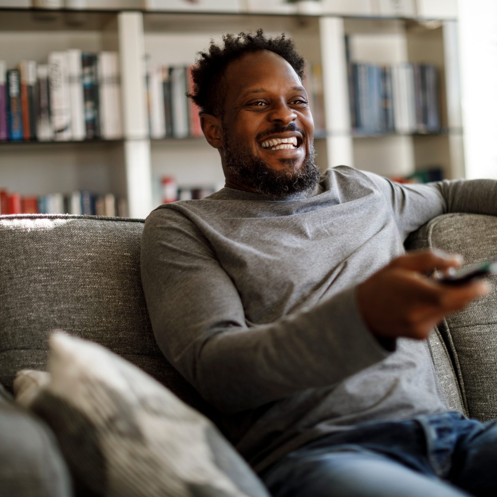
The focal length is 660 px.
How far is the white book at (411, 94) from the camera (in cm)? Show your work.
Edge pixels: (408, 63), (412, 132)
Actual size ~ 34.5 cm
Size in pixels = sqrt((412 - 408)**2 + (132 - 63)**2) = 69 px
Distance from the camera = focal length * actual size / size in pixels = 660 * 34.5 / 69 = 330.0 cm
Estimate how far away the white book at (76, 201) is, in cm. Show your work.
Edge pixels: (75, 190), (75, 214)
Actual size ~ 10.1 cm
Size in pixels = 214 - 190 = 24 px
Distance from the camera = focal length * actual size / size in pixels = 660 * 10.1 / 24 = 277.8 cm
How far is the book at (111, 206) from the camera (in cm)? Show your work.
Edge pixels: (109, 193), (110, 216)
Actual size ~ 10.1 cm
Size in pixels = sqrt((110 - 109)**2 + (216 - 193)**2) = 23 px
Distance from the camera = focal length * actual size / size in pixels = 660 * 10.1 / 23 = 289.8 cm
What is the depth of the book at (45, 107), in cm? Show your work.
Edge pixels: (40, 64), (45, 140)
Actual size ~ 31.9 cm
Size in pixels = sqrt((45 - 40)**2 + (140 - 64)**2) = 76 px
Distance from the camera = focal length * actual size / size in pixels = 660 * 31.9 / 76 = 277.0 cm
